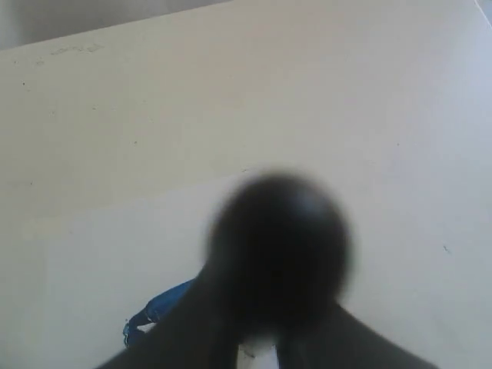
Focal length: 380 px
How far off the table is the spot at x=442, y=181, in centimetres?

Measured up from the table, the spot at x=442, y=181 is at 0.0 centimeters.

